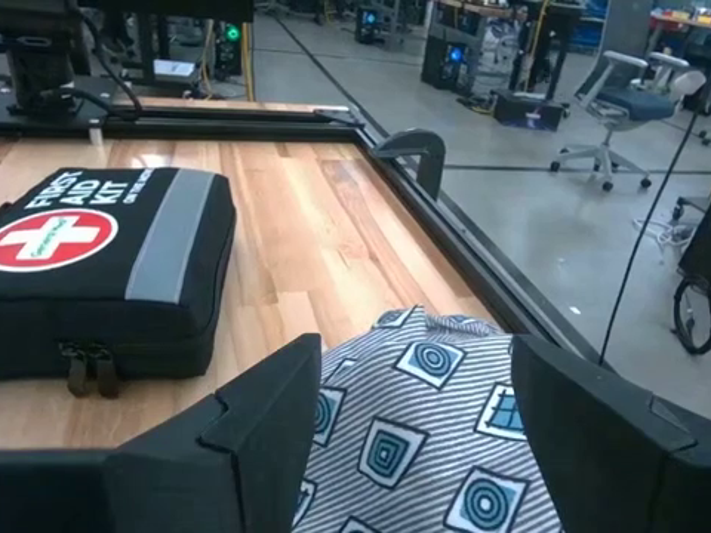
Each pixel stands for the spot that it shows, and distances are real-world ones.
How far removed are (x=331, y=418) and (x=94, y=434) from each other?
0.169m

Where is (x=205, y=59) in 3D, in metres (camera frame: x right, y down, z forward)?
(-1.091, -1.504, 3.536)

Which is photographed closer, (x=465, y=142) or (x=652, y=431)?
(x=652, y=431)

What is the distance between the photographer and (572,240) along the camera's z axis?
2.277 meters

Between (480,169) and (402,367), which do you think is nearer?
(402,367)

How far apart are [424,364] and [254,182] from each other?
41.7 cm

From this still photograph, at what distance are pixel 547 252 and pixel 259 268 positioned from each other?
200.8 cm

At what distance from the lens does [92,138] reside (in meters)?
0.543

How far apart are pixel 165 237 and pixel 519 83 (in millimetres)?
4247

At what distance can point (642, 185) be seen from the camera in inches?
120.49

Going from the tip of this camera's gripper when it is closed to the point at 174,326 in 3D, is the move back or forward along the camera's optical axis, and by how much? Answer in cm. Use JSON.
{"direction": "forward", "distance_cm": 14.0}

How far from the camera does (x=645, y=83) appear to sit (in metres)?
3.123

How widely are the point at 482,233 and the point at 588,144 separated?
6.082 feet

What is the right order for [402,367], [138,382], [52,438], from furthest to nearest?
[138,382]
[52,438]
[402,367]

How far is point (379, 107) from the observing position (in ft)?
12.719

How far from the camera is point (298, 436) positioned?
0.273 ft

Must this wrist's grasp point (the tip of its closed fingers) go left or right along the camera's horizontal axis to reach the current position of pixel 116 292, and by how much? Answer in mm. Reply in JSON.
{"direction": "left", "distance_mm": 133}

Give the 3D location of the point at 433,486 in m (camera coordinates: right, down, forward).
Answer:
(0.019, 0.054, 0.117)

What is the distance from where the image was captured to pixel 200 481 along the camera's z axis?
48mm

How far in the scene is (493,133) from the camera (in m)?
3.630

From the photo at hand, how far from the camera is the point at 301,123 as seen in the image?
0.647 m

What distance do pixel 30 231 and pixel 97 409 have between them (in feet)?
0.346

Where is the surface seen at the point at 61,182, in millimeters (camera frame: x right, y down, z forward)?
(-200, -57, 334)

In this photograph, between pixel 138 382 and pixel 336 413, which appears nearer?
pixel 336 413

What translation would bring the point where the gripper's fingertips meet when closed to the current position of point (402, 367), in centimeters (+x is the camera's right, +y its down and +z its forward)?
(-0.3, 0.9, 2.2)

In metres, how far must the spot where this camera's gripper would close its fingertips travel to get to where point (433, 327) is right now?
0.083

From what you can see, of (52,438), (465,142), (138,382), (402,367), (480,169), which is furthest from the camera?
(465,142)
